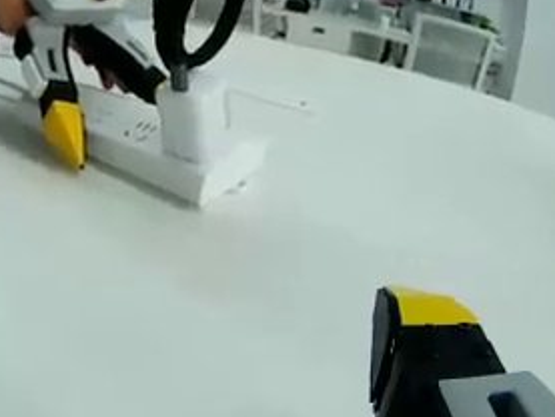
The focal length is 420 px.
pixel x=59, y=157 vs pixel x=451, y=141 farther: pixel x=451, y=141
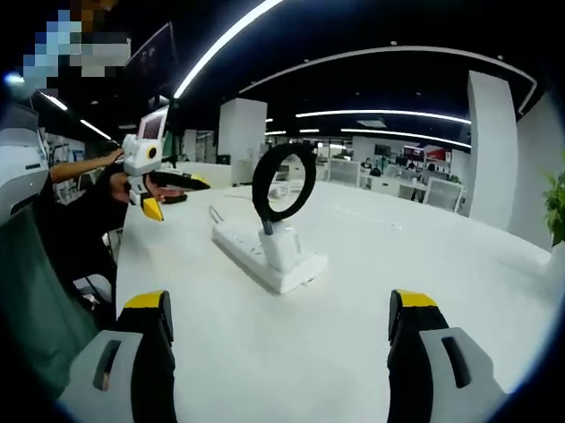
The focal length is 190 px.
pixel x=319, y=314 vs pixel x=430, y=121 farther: pixel x=430, y=121
